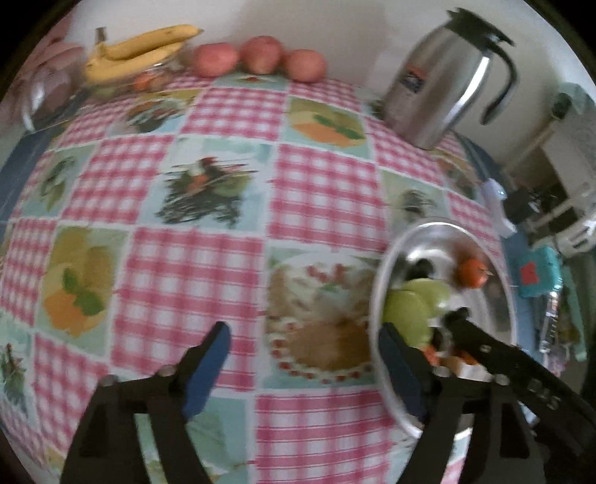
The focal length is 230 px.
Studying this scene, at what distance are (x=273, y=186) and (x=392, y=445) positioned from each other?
0.269m

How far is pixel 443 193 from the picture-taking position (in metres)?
0.274

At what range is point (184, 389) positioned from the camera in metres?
0.058

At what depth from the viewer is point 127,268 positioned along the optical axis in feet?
0.493

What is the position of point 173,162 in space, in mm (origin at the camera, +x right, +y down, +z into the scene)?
(-133, -103, 194)

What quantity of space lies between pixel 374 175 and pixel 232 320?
0.216 meters

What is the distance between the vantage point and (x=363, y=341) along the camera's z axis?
177mm

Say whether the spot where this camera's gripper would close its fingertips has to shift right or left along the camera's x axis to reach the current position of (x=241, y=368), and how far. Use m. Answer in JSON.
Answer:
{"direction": "left", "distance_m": 0.043}

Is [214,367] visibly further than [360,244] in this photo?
No

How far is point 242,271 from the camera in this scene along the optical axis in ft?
0.573

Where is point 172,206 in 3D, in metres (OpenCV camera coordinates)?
(-0.117, -0.050, 0.178)

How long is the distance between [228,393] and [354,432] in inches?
4.21

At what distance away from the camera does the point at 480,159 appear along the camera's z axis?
1.268ft

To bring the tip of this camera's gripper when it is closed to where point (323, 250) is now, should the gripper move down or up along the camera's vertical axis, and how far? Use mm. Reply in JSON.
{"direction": "up", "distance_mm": 44}

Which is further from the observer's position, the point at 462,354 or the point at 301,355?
the point at 462,354

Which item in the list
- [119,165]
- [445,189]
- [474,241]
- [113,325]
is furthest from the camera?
[445,189]

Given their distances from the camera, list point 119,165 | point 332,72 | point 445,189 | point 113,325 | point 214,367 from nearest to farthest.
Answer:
point 214,367 → point 113,325 → point 119,165 → point 445,189 → point 332,72

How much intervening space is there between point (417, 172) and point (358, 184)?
0.113m

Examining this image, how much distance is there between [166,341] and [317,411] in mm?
126

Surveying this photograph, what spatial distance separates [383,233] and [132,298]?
237 millimetres

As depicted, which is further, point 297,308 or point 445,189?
point 445,189

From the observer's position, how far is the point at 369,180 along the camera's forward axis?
0.241 meters

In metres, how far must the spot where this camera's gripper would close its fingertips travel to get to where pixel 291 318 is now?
0.042

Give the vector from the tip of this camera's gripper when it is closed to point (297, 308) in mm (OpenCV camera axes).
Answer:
(-3, 1, 44)

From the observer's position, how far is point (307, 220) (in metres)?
0.203

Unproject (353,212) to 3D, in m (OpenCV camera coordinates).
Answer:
(0.051, -0.050, 0.219)

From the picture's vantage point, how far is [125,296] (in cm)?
14.3
